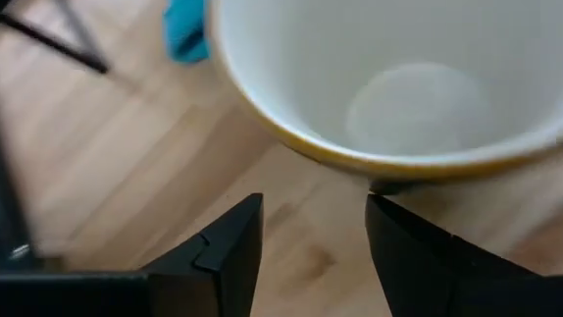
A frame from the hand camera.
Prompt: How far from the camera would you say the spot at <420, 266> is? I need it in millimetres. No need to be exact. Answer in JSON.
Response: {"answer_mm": 71}

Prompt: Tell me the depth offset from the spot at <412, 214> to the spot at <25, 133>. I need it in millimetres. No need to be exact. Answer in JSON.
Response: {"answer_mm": 200}

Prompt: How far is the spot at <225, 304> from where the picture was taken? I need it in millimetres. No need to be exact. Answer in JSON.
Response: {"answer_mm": 63}

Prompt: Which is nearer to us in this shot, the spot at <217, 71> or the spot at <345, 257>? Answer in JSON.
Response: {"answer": "spot at <345, 257>"}

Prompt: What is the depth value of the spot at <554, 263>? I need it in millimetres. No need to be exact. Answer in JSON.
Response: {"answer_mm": 133}

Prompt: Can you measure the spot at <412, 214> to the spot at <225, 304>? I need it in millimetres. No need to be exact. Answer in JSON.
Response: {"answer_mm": 55}

